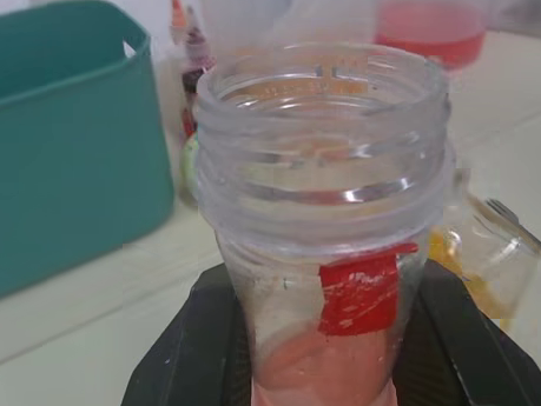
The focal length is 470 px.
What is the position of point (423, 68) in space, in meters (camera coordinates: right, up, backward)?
(0.025, 0.022, -0.077)

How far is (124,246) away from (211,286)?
1.073ft

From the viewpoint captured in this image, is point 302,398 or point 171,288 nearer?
point 302,398

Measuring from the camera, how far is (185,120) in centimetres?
42.4

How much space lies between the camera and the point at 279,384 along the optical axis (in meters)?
0.076

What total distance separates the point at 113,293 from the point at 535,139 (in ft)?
1.331

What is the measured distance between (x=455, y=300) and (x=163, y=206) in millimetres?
311

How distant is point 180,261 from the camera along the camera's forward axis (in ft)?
1.197

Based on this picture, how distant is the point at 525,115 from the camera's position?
1.568 ft

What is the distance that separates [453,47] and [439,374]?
0.550 metres

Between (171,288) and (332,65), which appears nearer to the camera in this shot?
(332,65)

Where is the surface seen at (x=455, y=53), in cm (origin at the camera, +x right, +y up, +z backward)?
(21.4, 17.3, -54.2)

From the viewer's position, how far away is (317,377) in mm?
72

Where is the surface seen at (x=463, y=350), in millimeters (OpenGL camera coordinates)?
(26, -20, -61)

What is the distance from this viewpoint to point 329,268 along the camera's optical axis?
6.2cm

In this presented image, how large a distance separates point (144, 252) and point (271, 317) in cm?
32.5

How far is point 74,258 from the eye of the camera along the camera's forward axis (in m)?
0.337

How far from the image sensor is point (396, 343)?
0.237 feet

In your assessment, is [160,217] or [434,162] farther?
[160,217]

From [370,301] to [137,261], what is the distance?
1.080 ft

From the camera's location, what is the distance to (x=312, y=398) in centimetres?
7.5
